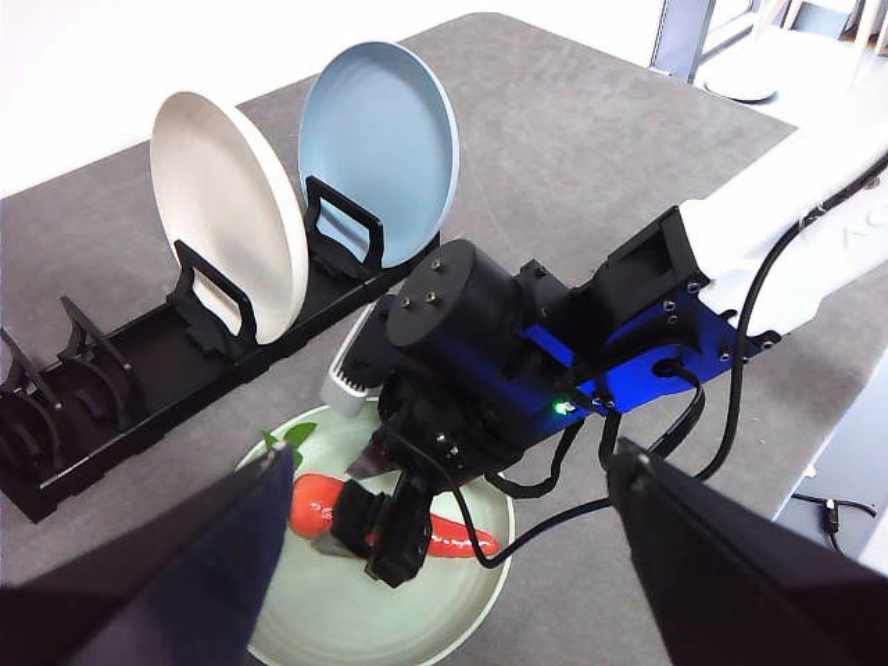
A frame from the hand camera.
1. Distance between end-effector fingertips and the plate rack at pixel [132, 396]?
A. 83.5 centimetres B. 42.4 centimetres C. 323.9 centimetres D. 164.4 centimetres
B.
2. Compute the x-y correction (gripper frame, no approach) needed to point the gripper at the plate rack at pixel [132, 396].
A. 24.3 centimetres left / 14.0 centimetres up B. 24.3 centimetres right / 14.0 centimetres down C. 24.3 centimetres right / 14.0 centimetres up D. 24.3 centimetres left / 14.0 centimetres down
D.
